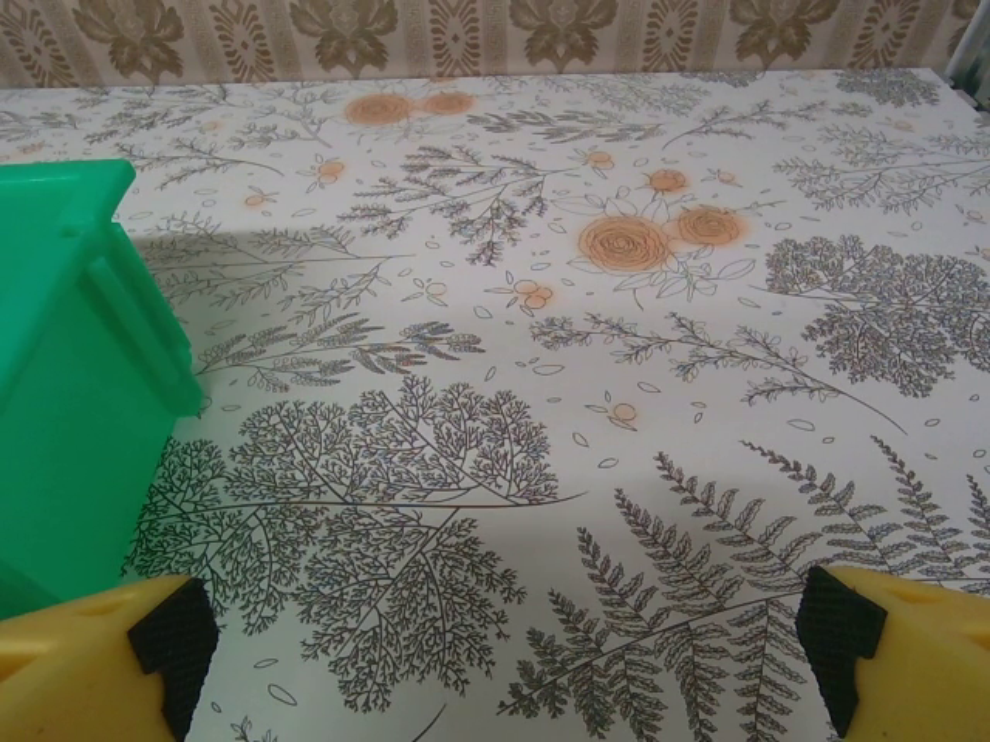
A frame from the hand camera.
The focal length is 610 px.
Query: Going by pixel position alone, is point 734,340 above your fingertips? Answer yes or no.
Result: Yes.
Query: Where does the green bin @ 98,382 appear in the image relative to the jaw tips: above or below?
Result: Above.
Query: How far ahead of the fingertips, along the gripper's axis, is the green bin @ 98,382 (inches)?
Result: 3.0 in.
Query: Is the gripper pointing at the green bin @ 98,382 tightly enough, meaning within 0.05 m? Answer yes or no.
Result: No.
